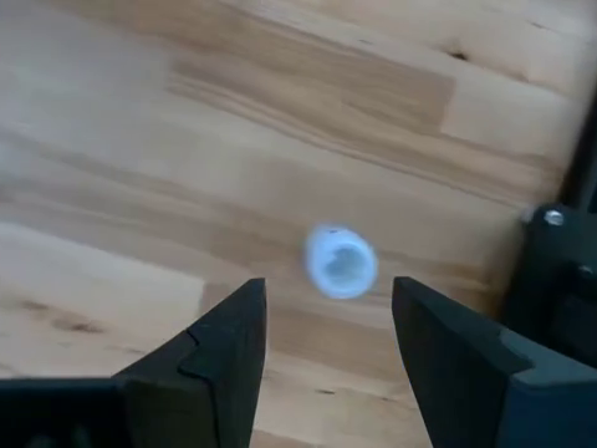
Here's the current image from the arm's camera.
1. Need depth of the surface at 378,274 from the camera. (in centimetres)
26.3 centimetres
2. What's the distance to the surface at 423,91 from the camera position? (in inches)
9.9 inches
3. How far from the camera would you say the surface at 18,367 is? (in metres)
0.258 metres
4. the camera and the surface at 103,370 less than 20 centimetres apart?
no
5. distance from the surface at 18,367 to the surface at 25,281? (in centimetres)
5.7 centimetres
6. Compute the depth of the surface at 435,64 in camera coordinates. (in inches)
9.9 inches
